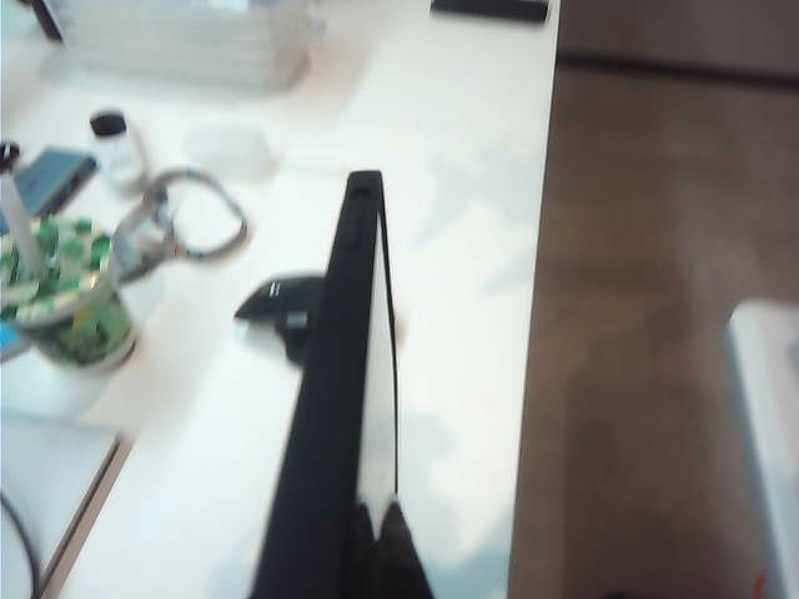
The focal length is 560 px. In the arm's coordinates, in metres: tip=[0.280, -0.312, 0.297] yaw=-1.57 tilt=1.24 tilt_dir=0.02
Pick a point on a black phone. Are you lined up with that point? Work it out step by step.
Black phone: at (345, 387)
Going straight down, the gripper lands at: (354, 527)
Error right in the picture ≈ 0.000 m
Error up in the picture ≈ 0.012 m
Picture right, in the arm's axes = (cos(yaw), sin(yaw)) = (cos(-1.57), sin(-1.57)) = (0.001, -1.000)
Picture up, in the arm's axes = (-sin(yaw), cos(yaw)) = (1.000, 0.001)
Move = error right × picture right + error up × picture up = 0.000 × (0.001, -1.000) + 0.012 × (1.000, 0.001) = (0.012, 0.000) m
Goal = tip + move = (0.280, -0.312) + (0.012, 0.000) = (0.292, -0.312) m
Distance to move = √(0.012² + 0.000²) = 0.012 m
Lined up (within 0.02 m)? 0.012 < 0.02, so yes
